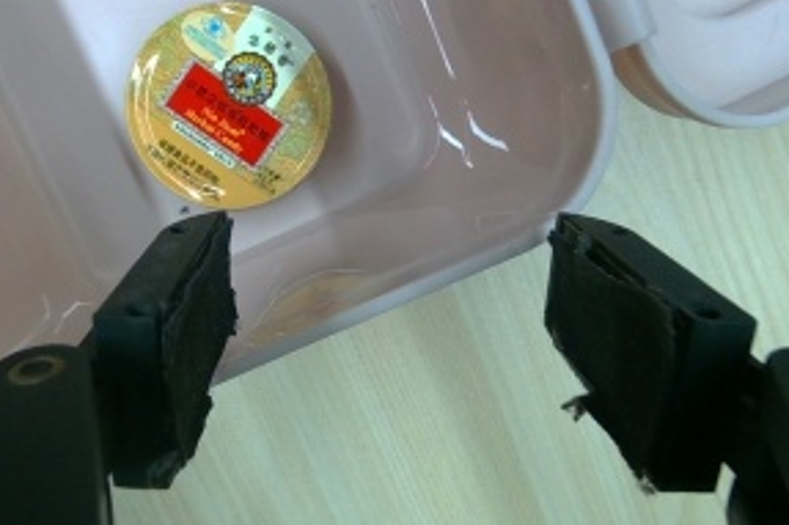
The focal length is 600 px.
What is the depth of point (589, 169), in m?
0.100
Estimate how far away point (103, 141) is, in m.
0.223
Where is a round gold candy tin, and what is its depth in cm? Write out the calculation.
Pixel: (226, 83)
Edge pixels: (127, 105), (331, 105)
Size in pixels = 331 − 127 = 204 px
Real size ≈ 6.8 cm
Distance = focal length × real size / size in pixels = 600 × 6.8 / 204 = 20.0 cm
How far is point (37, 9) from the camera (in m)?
0.217
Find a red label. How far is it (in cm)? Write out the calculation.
Pixel: (235, 125)
Edge pixels: (178, 81), (267, 146)
Size in pixels = √((267 − 178)² + (146 − 81)²) = 110 px
Real size ≈ 3.6 cm
Distance = focal length × real size / size in pixels = 600 × 3.6 / 110 = 19.6 cm
